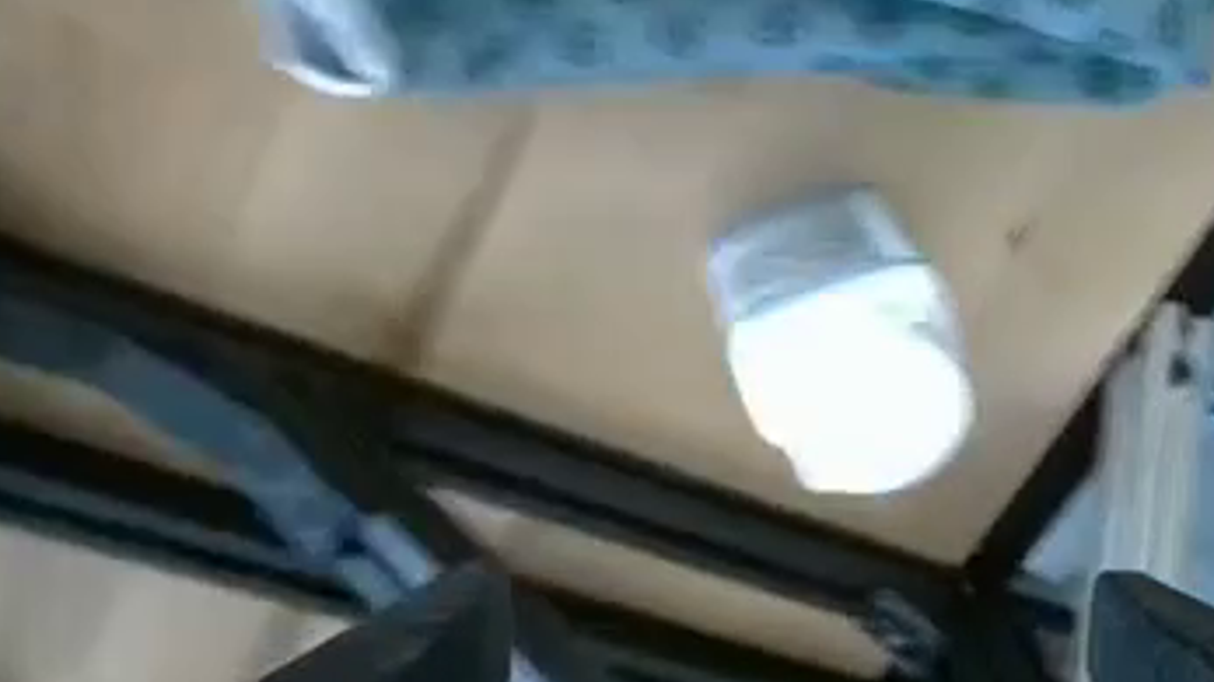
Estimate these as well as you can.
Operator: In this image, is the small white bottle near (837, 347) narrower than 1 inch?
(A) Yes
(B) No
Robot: B
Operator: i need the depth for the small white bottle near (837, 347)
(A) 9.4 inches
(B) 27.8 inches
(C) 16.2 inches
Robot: A
